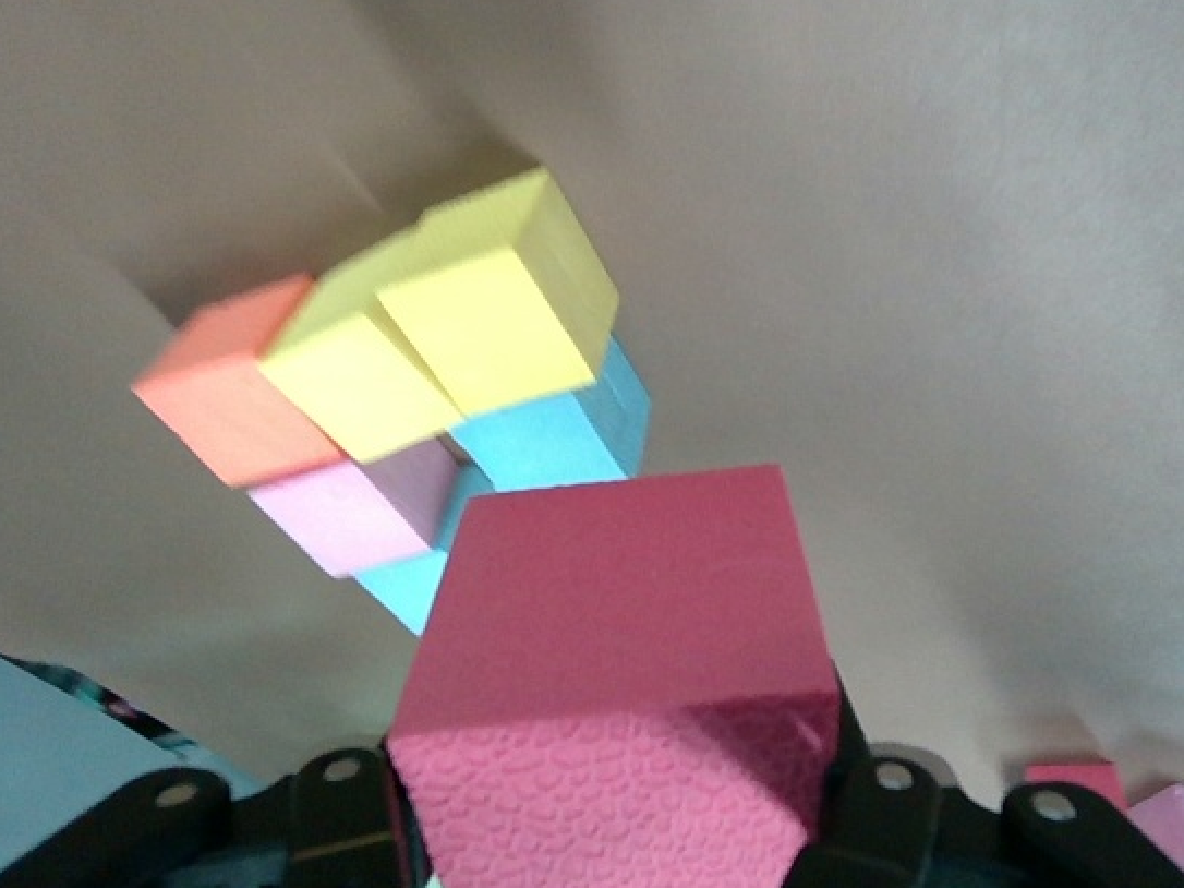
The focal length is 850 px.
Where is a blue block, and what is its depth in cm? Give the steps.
Position in the image: (572, 437)
Opposite edges: (491, 481), (647, 393)
Apparent span = √((647 - 491)² + (481 - 393)²) = 179 px
Actual span ≈ 8.0 cm
Distance = focal length · actual span / apparent span = 850 · 8.0 / 179 = 38.0 cm
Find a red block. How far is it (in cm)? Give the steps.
Position in the image: (611, 738)
Opposite edges: (404, 689), (836, 689)
Apparent span = 836 - 404 = 432 px
Actual span ≈ 6.1 cm
Distance = focal length · actual span / apparent span = 850 · 6.1 / 432 = 12.0 cm
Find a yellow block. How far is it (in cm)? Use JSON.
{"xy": [504, 306], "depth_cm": 30.3}
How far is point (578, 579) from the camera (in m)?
0.137
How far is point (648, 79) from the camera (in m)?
0.304
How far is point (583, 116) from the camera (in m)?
0.315
